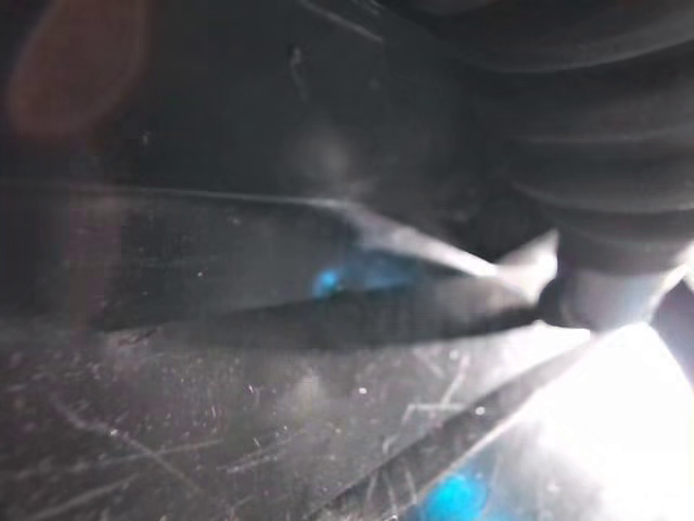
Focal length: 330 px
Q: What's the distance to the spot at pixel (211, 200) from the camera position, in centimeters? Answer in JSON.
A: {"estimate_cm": 8.0}
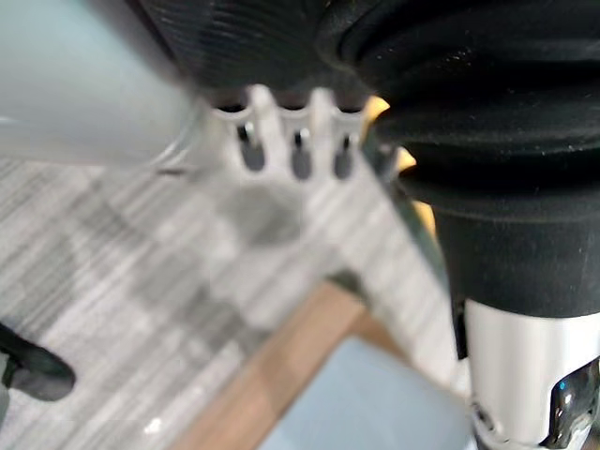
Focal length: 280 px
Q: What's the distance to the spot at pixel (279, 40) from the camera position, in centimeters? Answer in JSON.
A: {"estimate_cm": 6.4}
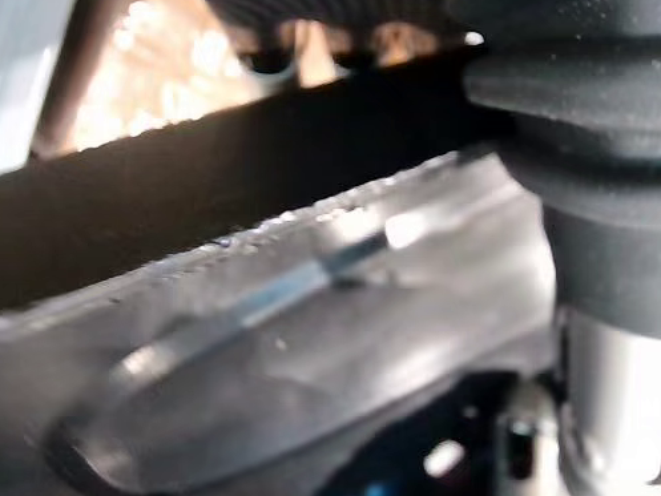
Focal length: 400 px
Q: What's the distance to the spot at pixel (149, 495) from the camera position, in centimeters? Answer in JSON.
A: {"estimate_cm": 13.3}
